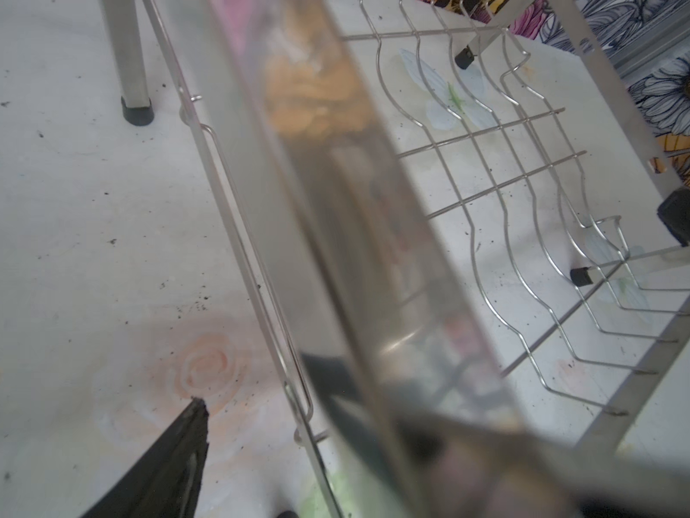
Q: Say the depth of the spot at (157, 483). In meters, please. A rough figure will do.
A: 0.06 meters
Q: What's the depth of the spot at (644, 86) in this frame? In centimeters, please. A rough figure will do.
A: 49 centimeters
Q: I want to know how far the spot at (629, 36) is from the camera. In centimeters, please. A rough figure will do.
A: 46 centimeters
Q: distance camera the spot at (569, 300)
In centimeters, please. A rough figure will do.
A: 28 centimeters
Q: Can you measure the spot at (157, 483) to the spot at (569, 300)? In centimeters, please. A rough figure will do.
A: 32 centimeters
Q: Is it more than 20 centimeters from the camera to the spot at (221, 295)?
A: No
